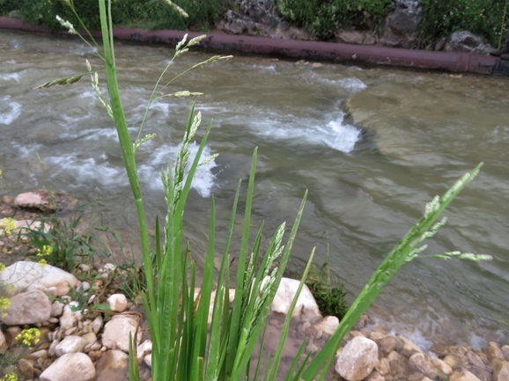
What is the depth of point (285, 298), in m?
2.34
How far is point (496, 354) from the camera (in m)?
2.27
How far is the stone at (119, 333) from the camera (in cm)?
196.7
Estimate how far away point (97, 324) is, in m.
2.02
